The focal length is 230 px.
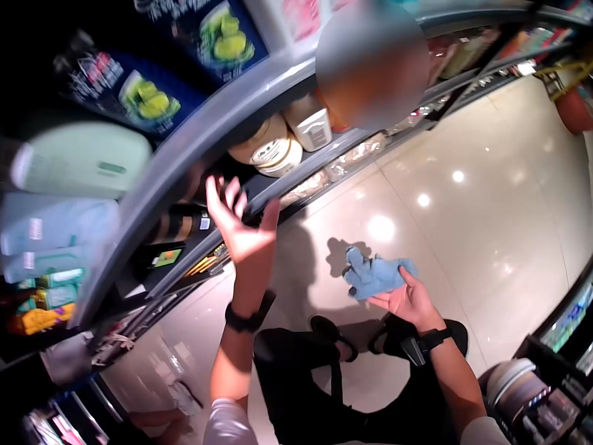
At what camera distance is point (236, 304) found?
12.92 inches

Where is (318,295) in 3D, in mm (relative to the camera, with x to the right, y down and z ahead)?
(91, 317, 978)

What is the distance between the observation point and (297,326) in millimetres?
998

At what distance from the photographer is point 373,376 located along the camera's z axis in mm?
836

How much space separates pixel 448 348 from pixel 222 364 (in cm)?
42.4

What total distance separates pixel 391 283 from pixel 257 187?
364mm

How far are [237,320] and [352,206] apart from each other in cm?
166.2

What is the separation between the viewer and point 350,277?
571mm

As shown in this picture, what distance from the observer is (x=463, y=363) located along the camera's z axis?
303mm

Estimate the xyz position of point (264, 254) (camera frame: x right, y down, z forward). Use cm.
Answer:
(-4.4, 4.3, 31.1)

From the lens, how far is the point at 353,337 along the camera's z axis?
0.94 metres

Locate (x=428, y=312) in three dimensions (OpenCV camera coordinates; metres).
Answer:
(0.272, 0.187, 0.403)

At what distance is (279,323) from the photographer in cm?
100.5

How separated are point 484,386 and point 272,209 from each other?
1392 millimetres

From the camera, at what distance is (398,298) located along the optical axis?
1.534 feet

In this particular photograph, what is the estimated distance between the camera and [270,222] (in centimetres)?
31.0

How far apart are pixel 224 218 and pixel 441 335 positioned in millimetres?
449
